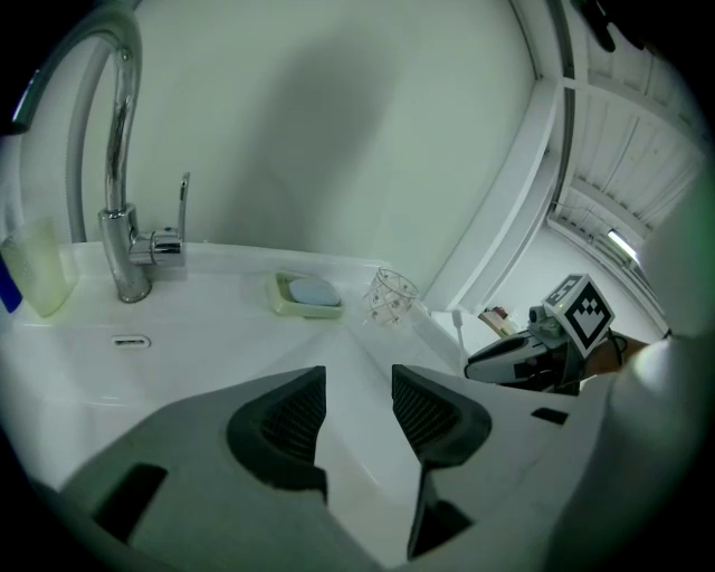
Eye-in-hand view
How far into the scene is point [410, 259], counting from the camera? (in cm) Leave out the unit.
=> 73.7
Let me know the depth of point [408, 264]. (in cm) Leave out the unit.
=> 74.9
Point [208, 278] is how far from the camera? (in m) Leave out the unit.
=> 0.197
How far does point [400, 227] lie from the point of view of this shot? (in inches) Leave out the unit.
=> 22.8
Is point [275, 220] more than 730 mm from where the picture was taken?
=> No.
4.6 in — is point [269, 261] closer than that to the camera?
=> No.
